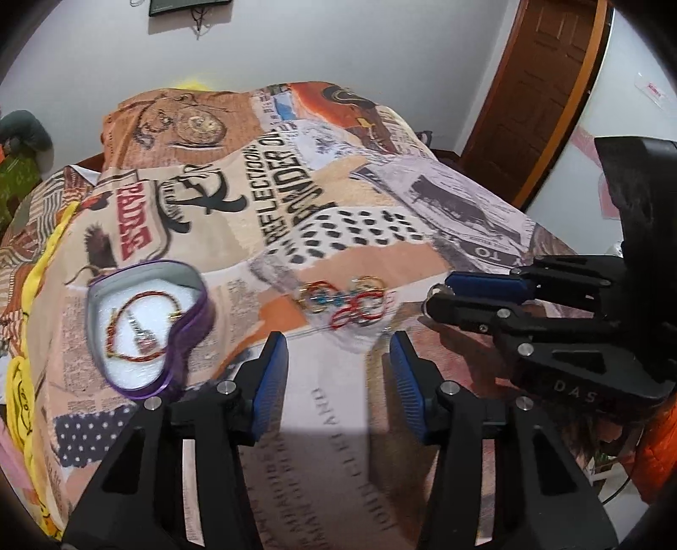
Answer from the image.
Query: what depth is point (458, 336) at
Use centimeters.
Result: around 14.9 cm
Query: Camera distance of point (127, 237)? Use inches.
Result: around 7.7 in
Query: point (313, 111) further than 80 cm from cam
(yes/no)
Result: no
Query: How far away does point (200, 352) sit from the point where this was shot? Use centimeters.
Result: around 15.5 cm
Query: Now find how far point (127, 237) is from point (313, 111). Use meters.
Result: around 0.592 m
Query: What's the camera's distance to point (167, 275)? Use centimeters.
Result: around 16.4 cm
